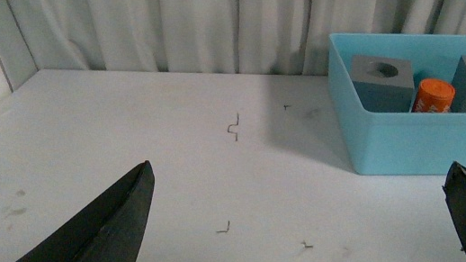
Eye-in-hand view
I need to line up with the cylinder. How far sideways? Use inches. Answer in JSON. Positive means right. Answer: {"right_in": 9.0}
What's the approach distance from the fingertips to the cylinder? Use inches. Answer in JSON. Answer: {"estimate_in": 13.4}
